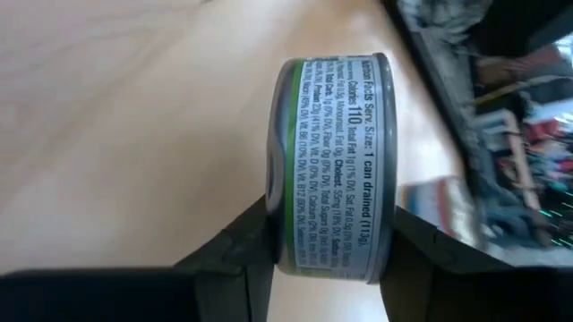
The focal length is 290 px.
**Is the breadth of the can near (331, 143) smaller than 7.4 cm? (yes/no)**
yes

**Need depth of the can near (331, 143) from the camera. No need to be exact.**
8 cm

